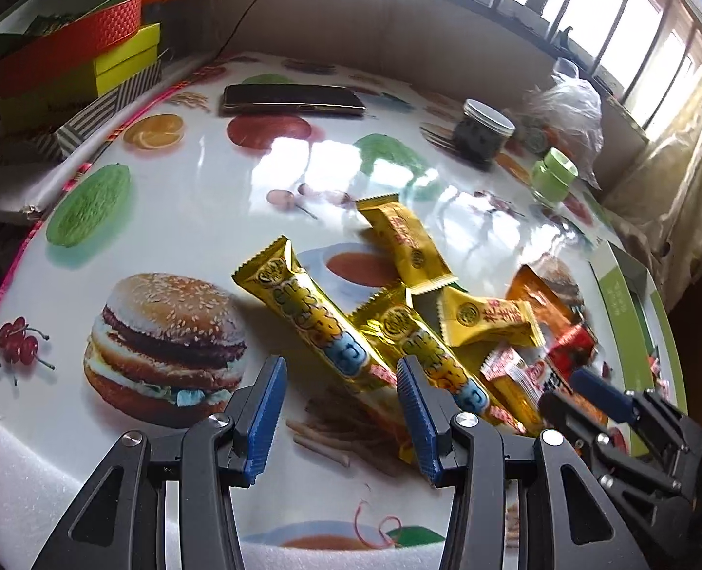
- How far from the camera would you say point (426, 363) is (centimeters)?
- That's 13.8 centimetres.
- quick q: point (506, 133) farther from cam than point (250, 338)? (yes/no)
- Yes.
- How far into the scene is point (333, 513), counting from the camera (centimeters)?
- Roughly 10.7 centimetres.
